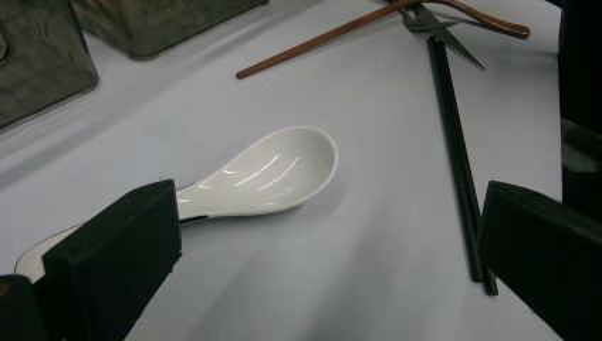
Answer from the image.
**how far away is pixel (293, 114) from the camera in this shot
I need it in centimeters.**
About 19.6 centimeters from the camera.

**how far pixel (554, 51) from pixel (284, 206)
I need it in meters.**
Around 0.368 meters, point to point.

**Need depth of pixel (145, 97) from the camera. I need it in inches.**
7.2 inches.

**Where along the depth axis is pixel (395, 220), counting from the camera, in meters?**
It's about 0.158 meters away.

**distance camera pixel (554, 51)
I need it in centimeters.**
32.8 centimeters, roughly.

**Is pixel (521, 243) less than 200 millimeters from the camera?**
Yep.

